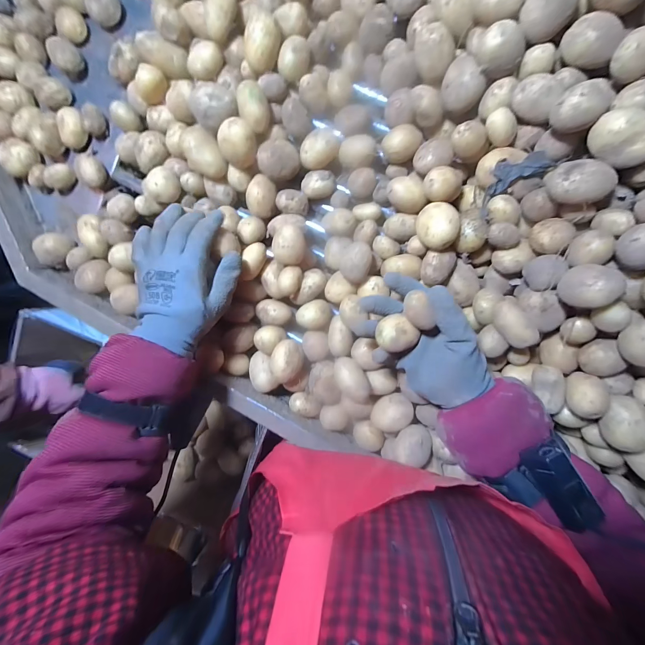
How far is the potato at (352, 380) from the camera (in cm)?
37.7
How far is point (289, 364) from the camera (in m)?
0.371
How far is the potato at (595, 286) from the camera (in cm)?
28.0
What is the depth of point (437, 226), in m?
0.321
